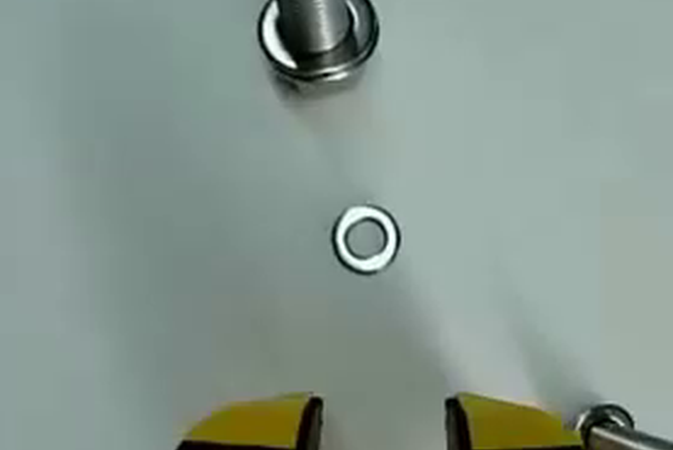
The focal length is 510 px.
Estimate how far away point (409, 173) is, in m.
0.15
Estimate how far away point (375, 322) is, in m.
0.14
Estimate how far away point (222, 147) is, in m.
0.16
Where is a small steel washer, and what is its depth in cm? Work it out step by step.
Position in the image: (363, 263)
Opposite edges: (366, 205), (366, 273)
Apparent size = 273 - 205 = 68 px
Real size ≈ 2.0 cm
Depth = focal length · real size / apparent size = 510 · 2.0 / 68 = 15.0 cm
